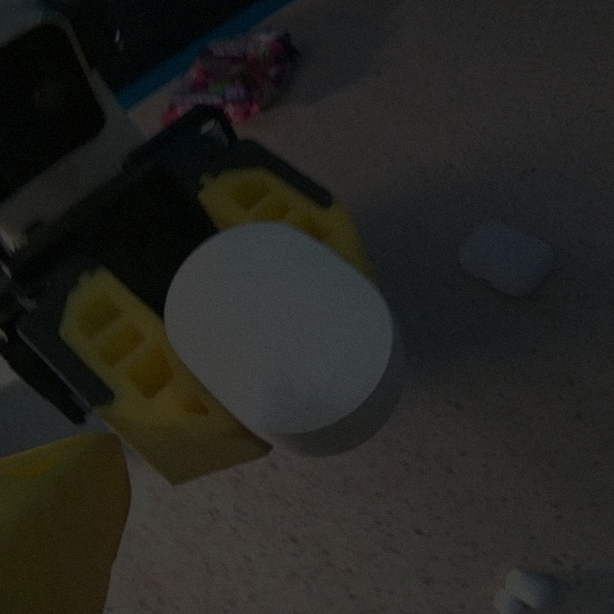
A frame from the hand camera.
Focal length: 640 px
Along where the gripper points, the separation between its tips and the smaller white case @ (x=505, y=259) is 30 cm.
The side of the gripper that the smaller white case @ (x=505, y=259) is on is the right.
